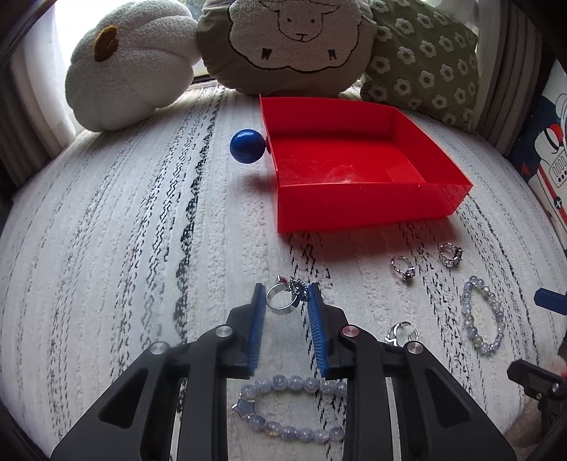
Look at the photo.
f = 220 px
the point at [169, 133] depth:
0.287 metres
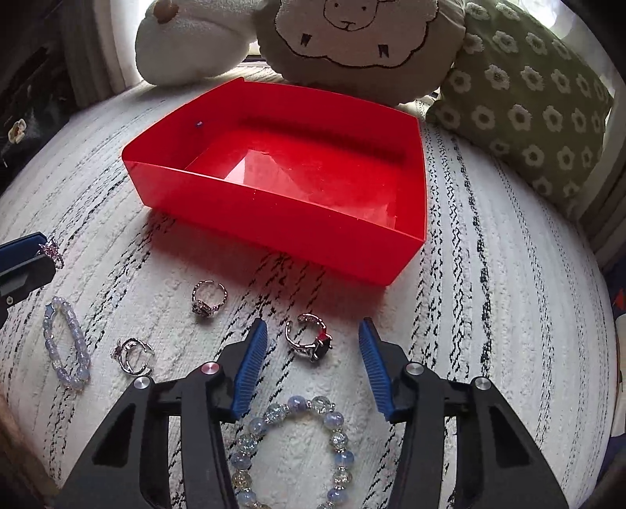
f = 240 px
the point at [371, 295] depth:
0.146 metres
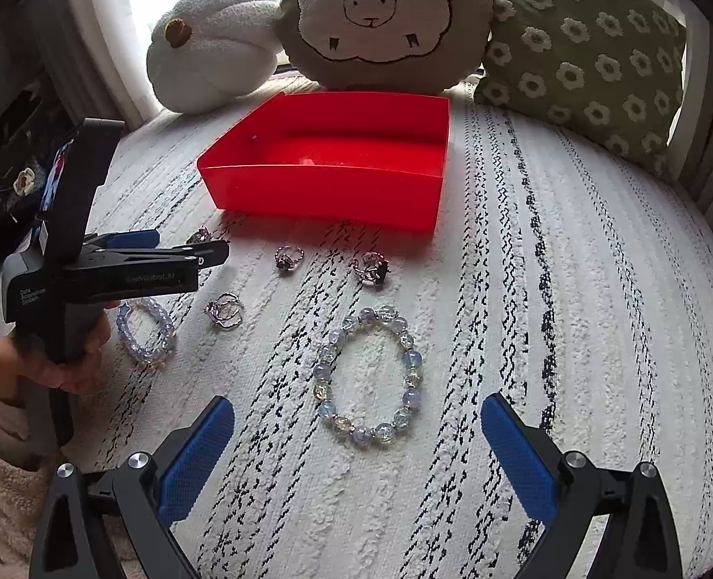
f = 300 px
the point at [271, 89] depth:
0.515 metres
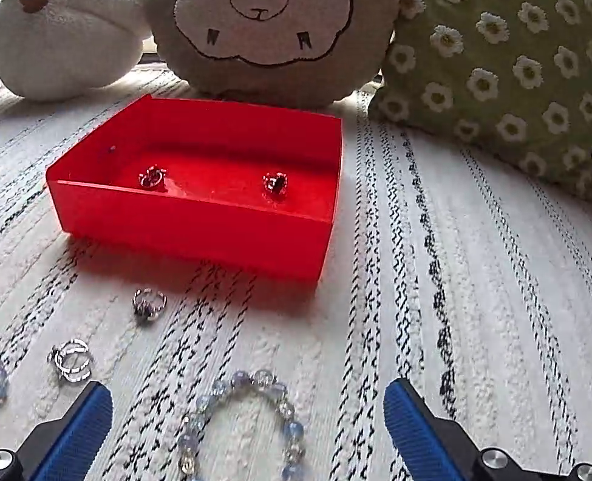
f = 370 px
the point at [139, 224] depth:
0.230 metres
